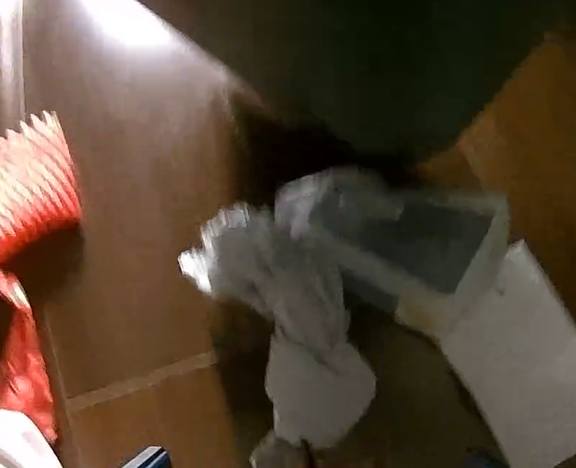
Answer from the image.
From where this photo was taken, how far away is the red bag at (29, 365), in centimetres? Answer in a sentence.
The distance from the camera to the red bag at (29, 365) is 25.5 cm.
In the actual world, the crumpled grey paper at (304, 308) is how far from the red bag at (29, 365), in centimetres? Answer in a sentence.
Taking depth into account, the crumpled grey paper at (304, 308) and the red bag at (29, 365) are 14.8 cm apart.
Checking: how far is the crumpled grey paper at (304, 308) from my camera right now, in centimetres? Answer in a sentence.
The crumpled grey paper at (304, 308) appears at a camera distance of 24.0 cm.
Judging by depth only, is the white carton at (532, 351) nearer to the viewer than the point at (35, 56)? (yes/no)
yes
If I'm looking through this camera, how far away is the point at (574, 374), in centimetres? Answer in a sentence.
Along the camera's viewing axis, the point at (574, 374) is 26.2 cm out.
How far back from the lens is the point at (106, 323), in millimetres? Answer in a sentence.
The point at (106, 323) appears at a camera distance of 273 mm.
